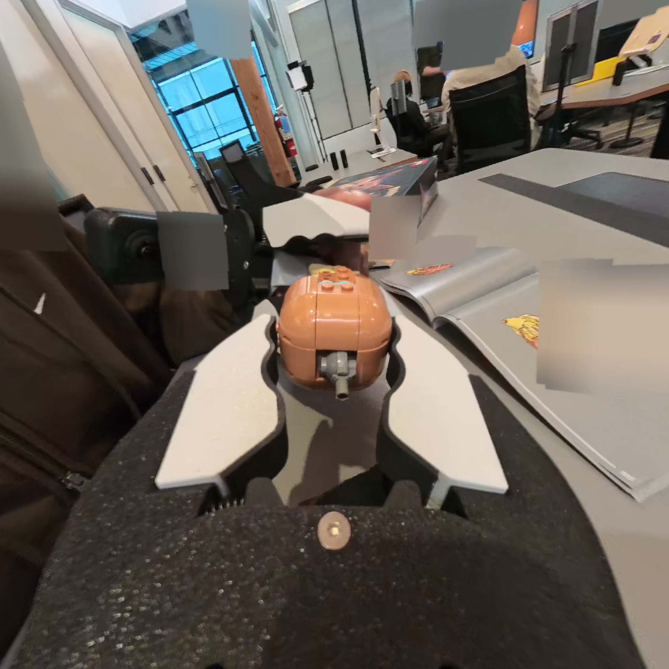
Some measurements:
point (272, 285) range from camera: 20.9 cm
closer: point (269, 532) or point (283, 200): point (269, 532)
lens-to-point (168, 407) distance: 7.8 cm
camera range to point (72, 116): 215.0 cm
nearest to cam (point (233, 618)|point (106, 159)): point (233, 618)
